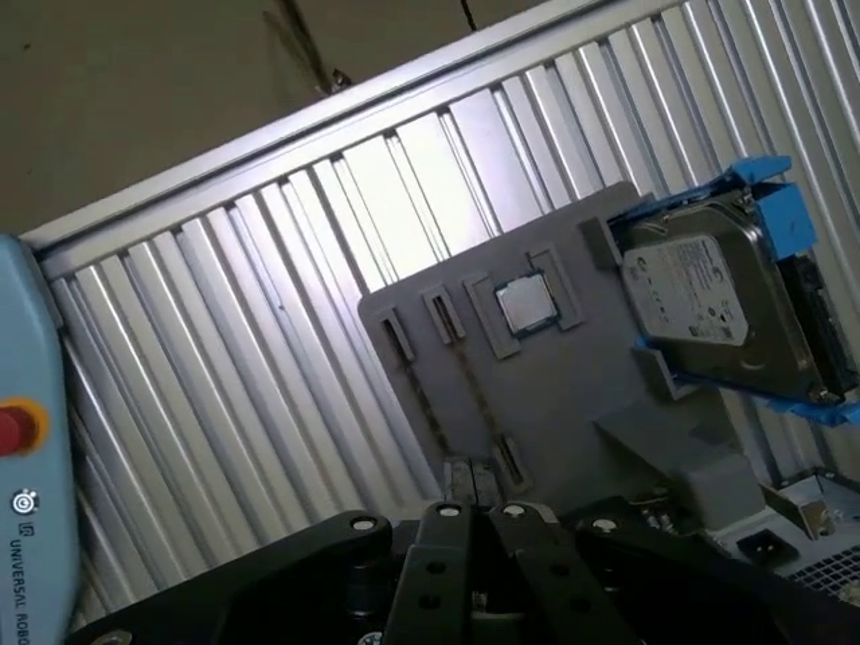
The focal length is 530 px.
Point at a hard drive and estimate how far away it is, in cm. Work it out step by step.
Pixel: (733, 309)
Edge pixels: (691, 197), (764, 392)
Size in the image = √((764 − 691)² + (392 − 197)²) = 208 px
Physical size ≈ 10.1 cm
Depth = focal length × physical size ÷ size in the image = 530 × 10.1 ÷ 208 = 25.7 cm
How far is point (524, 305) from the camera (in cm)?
34.9
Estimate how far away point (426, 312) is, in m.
0.35
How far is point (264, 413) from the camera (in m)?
0.37
